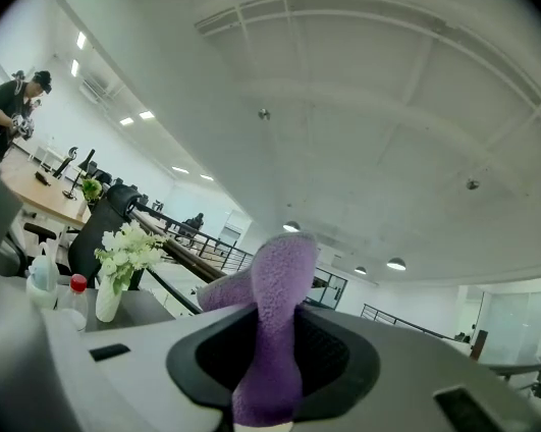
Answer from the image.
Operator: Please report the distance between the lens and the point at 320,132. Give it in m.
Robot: Approximately 2.55 m
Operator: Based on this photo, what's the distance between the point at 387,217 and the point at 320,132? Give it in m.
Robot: Approximately 2.75 m
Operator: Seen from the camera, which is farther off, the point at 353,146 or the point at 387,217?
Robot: The point at 387,217
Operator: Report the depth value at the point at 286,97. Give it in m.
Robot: Approximately 2.19 m
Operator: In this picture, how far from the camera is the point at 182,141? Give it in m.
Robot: Approximately 2.27 m
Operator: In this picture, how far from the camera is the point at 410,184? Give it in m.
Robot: Approximately 2.33 m
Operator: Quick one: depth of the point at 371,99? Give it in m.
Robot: Approximately 1.61 m
